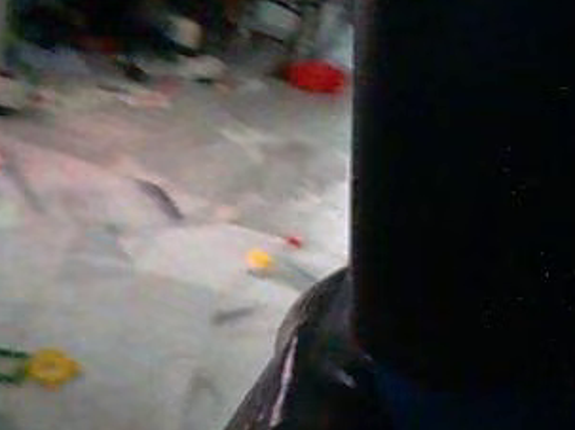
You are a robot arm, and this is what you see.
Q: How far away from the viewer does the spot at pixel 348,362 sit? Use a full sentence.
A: Relative to the camera, the spot at pixel 348,362 sits at a depth of 6.5 cm.
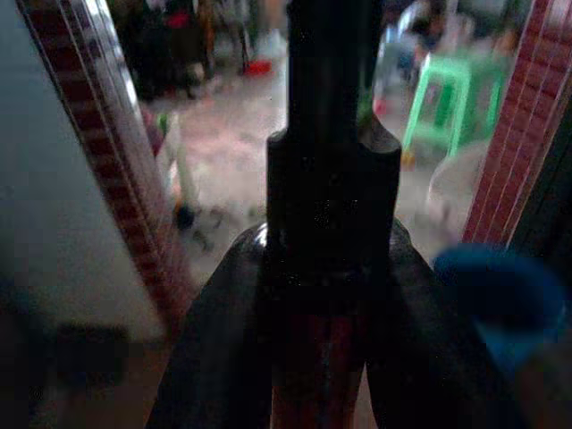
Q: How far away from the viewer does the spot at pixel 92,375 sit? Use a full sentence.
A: Relative to the camera, the spot at pixel 92,375 sits at a depth of 87.4 cm.
